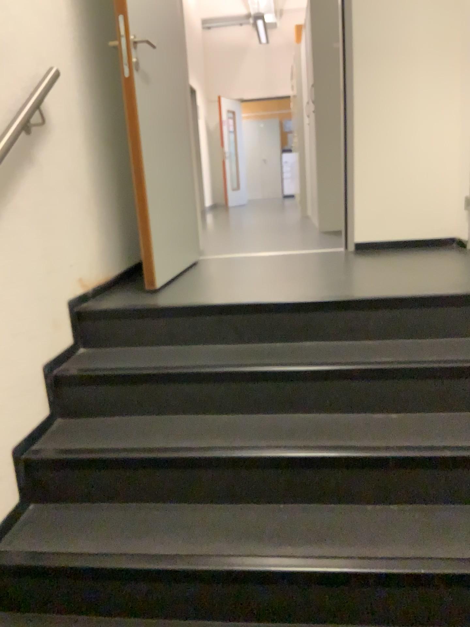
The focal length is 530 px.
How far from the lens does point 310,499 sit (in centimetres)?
156

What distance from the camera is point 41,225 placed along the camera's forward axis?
1853 millimetres

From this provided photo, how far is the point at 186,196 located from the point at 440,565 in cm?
209

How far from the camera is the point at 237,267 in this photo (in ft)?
9.43

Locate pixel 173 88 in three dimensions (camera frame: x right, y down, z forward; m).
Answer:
(-0.31, -1.12, 2.72)

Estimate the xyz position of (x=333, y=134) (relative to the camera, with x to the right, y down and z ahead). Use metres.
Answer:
(0.79, -1.36, 4.20)

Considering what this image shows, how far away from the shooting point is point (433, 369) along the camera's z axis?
5.76 ft

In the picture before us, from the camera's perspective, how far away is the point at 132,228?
2881 mm

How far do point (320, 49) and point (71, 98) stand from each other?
270 cm

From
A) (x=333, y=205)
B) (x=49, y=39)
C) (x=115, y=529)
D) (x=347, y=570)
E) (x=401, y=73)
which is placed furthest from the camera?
(x=333, y=205)

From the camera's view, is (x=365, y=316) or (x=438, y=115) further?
(x=438, y=115)

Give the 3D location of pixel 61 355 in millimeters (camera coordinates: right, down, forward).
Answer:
(-648, 182, 1981)

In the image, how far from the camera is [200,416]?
5.95 feet

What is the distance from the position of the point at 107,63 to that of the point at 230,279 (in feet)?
3.83

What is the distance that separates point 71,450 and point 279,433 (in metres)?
0.66

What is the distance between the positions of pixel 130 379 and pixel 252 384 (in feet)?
1.42

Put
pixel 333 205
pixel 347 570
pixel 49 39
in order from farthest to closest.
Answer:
1. pixel 333 205
2. pixel 49 39
3. pixel 347 570

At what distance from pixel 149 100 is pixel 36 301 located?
3.75ft

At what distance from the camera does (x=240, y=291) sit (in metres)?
2.26

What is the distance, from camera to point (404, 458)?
1.53m

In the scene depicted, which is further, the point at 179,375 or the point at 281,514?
the point at 179,375

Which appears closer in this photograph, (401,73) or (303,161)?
(401,73)

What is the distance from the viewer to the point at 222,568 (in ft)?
4.40
